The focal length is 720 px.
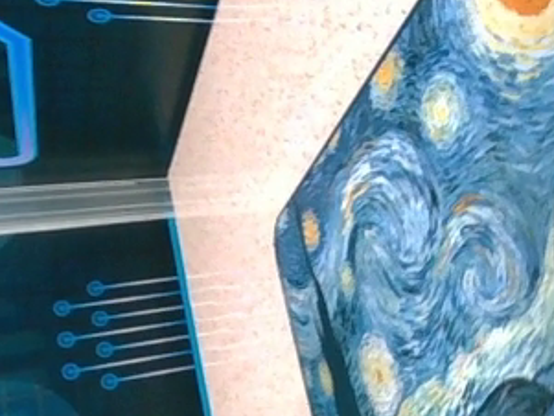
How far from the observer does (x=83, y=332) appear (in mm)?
826

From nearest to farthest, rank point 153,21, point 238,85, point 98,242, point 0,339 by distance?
point 238,85, point 153,21, point 0,339, point 98,242

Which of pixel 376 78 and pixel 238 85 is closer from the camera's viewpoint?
pixel 376 78

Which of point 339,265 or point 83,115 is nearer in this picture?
point 339,265

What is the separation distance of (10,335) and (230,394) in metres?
0.287

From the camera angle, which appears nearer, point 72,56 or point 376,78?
point 376,78

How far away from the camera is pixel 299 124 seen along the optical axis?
1.431 feet

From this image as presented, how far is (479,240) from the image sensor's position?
5.48 inches

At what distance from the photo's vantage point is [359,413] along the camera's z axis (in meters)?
0.202

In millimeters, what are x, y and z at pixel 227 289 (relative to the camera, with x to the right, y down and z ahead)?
(-43, 73, 640)

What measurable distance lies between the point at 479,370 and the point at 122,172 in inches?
29.57

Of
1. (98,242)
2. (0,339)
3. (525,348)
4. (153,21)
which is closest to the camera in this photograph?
(525,348)

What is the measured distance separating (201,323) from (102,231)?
200 millimetres

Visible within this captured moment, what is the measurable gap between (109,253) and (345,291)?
0.700m

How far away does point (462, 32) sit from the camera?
13.9 centimetres

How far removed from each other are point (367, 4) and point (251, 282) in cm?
27.7

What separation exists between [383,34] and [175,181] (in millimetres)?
515

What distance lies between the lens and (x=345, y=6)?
362 mm

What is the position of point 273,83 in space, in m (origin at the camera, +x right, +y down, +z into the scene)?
(-0.001, -0.080, 0.474)

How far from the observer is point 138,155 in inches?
32.57

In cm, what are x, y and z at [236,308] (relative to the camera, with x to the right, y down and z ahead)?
(-3.3, 8.5, 61.2)

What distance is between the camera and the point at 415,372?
0.555 feet

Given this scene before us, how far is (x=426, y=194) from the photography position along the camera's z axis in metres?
0.158
